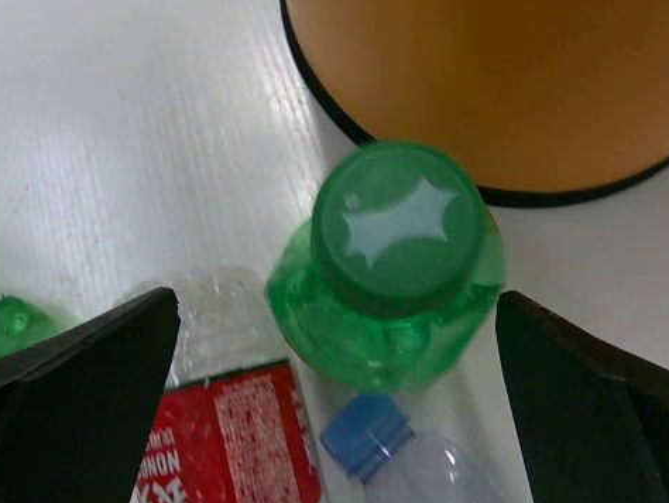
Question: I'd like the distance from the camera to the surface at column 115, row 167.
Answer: Its depth is about 262 mm.

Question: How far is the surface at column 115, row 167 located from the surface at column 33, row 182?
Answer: I'd say 39 mm.

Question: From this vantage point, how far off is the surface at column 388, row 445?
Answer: That's 207 mm.

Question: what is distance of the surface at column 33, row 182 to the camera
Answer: Close to 262 mm.

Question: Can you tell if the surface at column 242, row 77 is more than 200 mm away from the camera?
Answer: yes

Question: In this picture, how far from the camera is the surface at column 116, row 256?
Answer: The surface at column 116, row 256 sits about 255 mm away.

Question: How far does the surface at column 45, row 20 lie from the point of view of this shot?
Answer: That's 277 mm.

